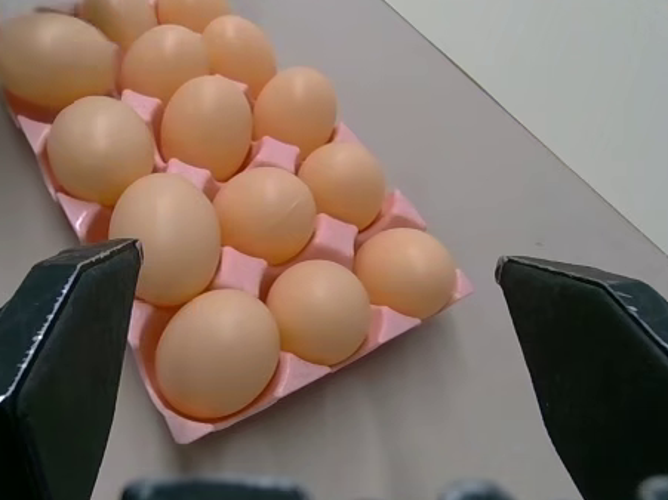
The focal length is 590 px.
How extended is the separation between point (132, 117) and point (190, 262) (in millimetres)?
70

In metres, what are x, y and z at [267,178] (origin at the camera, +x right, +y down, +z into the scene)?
(-0.026, -0.028, 0.227)

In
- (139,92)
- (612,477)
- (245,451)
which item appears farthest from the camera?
(139,92)

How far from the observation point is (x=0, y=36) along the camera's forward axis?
9.21 inches

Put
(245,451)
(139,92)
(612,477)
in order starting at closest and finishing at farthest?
(612,477)
(245,451)
(139,92)

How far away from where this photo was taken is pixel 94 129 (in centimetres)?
21.2

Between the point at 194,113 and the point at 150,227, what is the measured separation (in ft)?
0.221

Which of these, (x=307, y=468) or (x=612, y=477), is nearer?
(x=612, y=477)

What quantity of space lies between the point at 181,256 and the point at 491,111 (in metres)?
0.263

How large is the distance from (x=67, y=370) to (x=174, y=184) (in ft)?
0.493

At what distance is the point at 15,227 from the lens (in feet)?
0.774

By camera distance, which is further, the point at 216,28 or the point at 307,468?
the point at 216,28

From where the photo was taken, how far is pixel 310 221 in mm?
229

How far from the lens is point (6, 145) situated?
0.259m

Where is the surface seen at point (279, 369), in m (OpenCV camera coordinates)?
(-0.018, 0.040, 0.195)

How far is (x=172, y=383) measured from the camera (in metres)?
0.184

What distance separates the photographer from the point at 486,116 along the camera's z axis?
1.246 feet

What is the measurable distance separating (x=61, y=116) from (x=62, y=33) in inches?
1.86

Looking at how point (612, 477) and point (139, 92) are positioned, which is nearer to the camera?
point (612, 477)

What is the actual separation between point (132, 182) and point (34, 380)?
0.555 feet

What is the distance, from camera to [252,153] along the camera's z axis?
26.0cm

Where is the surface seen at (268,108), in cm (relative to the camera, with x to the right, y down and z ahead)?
(-3.0, -6.5, 26.5)

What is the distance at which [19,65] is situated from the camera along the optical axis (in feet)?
0.747
